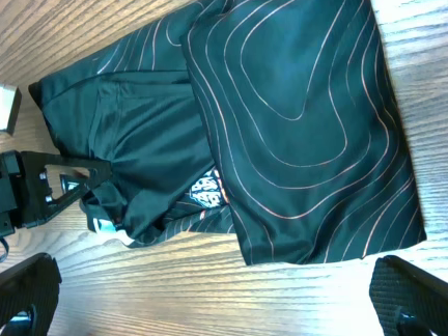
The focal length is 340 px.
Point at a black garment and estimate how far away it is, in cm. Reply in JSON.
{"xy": [272, 46], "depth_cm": 22.0}
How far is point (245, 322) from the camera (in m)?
0.336
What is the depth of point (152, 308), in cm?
39.6
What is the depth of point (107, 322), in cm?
44.8
